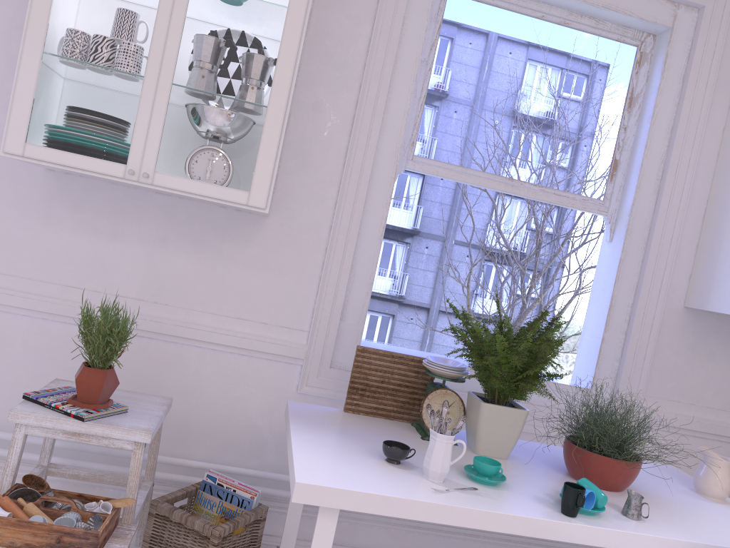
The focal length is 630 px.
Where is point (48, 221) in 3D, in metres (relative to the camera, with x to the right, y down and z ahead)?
(-1.16, -0.19, 2.31)

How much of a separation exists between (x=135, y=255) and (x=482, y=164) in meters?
1.46

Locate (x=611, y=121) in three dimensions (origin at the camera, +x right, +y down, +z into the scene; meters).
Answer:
(1.08, -0.67, 2.77)

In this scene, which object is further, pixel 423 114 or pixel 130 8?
pixel 423 114

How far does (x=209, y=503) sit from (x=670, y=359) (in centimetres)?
197

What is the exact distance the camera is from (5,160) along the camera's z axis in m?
2.28

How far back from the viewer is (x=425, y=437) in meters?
2.07

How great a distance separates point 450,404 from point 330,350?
59cm

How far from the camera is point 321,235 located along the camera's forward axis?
246 cm

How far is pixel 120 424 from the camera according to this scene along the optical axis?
1.85 m

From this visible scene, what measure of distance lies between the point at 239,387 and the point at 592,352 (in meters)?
1.51

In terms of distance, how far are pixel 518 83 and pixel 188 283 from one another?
160cm

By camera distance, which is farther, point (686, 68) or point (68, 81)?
point (686, 68)

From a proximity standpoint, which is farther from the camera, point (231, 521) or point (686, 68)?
point (686, 68)

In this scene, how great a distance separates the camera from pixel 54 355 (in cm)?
235

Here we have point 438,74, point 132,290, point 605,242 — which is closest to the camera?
point 132,290

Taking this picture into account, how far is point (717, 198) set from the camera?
2.64 metres

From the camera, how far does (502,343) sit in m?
1.92

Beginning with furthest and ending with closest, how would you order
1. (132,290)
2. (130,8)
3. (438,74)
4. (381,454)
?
(438,74) > (132,290) > (130,8) > (381,454)

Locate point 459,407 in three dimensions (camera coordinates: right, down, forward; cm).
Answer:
(32, 45, 212)

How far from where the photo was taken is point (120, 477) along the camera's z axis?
7.18 feet

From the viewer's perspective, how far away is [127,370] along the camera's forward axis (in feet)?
7.84

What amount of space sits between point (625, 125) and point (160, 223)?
2.00m
